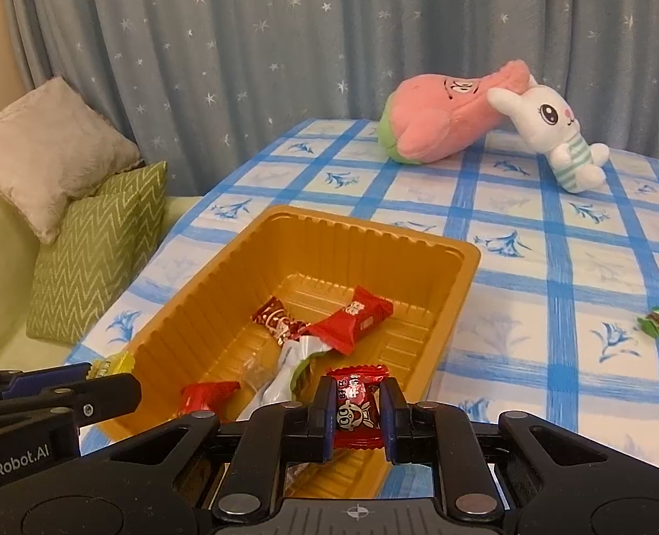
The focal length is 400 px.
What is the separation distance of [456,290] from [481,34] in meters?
0.64

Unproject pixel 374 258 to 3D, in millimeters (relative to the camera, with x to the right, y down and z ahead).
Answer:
(41, -8, 369)

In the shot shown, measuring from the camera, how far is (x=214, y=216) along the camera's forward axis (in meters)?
0.54

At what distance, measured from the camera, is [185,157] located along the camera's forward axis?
3.662ft

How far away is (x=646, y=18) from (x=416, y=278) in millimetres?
706

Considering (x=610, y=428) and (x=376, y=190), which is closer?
(x=610, y=428)

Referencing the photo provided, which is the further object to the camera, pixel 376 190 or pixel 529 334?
pixel 376 190

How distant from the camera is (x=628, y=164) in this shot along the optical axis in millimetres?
557

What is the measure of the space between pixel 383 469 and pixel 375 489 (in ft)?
0.04

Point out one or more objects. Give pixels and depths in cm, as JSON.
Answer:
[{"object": "pink plush", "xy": [445, 119], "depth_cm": 50.9}, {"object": "red candy", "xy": [356, 409], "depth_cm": 12.5}, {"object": "white rabbit plush", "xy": [556, 133], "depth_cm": 44.5}, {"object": "orange tray", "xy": [375, 241], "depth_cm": 36.2}]

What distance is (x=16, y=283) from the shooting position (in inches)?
36.04

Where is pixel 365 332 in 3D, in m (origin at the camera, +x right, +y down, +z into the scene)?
(0.030, 0.055, 0.335)

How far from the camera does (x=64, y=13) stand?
849 millimetres

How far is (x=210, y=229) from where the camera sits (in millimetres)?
514

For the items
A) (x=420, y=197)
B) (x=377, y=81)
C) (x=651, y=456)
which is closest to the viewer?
(x=651, y=456)

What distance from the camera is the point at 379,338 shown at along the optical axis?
34.2 cm

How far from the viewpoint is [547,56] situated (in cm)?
58.9

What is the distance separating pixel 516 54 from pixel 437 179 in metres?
0.31
